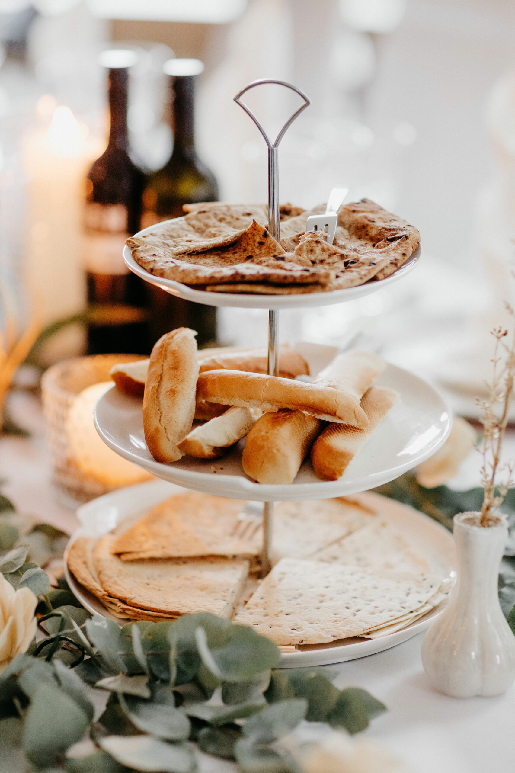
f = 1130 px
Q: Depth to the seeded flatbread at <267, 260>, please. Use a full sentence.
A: The seeded flatbread at <267, 260> lies at roughly 690 mm from the camera.
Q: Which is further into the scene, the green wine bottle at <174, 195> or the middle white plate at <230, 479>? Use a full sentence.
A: Of the green wine bottle at <174, 195> and the middle white plate at <230, 479>, the one sitting further away is the green wine bottle.
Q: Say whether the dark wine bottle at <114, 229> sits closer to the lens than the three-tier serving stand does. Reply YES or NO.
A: NO
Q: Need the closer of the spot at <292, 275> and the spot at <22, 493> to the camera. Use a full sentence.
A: In the depth comparison of the spot at <292, 275> and the spot at <22, 493>, the closer one is the spot at <292, 275>.
